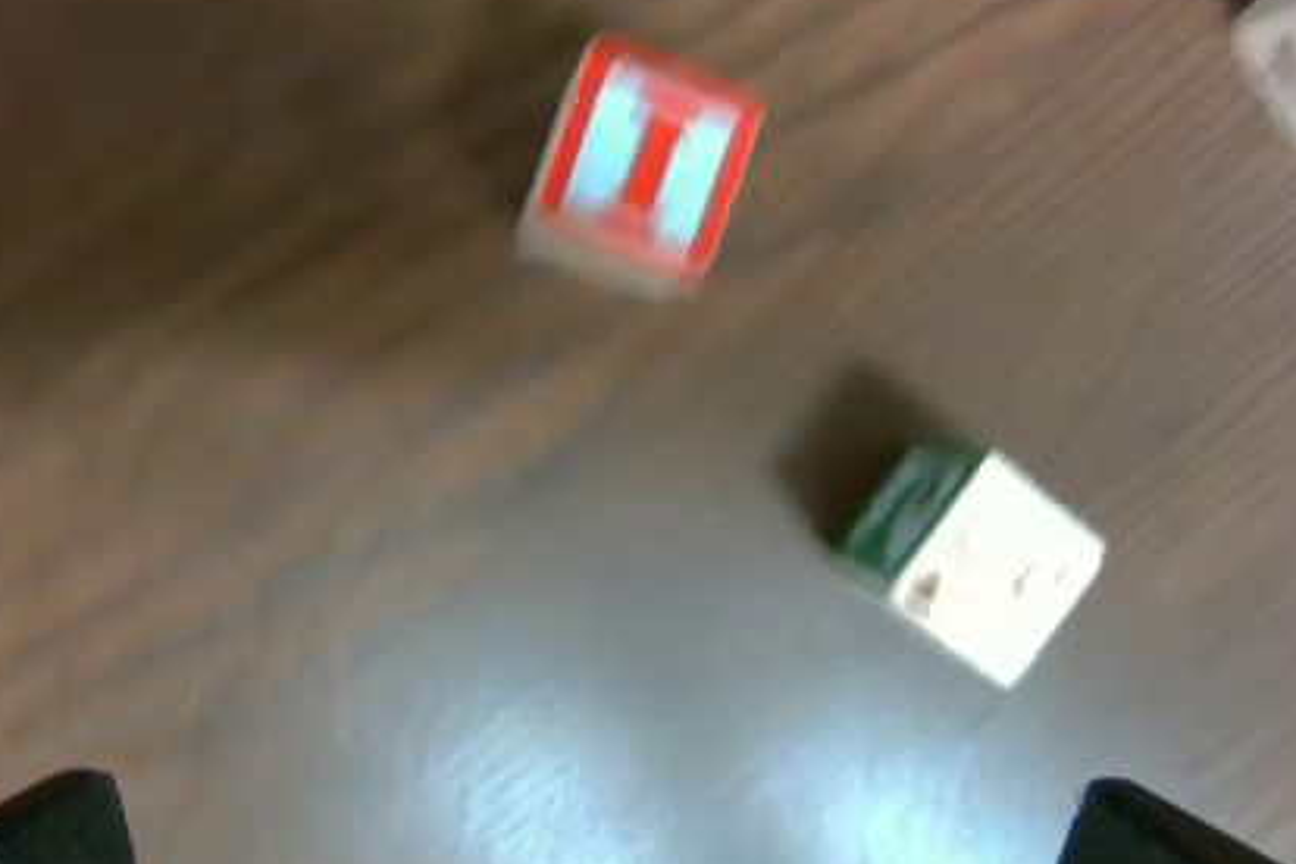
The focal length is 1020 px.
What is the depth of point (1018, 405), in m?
0.208
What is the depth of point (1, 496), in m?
0.184
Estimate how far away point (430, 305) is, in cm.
19.0
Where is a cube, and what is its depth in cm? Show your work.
Pixel: (658, 126)
Opposite edges: (549, 139), (731, 205)
Size in the image = √((731 - 549)² + (205 - 139)²) = 194 px
True size ≈ 3.1 cm
Distance from the camera = focal length · true size / size in the image = 1020 · 3.1 / 194 = 16.3 cm
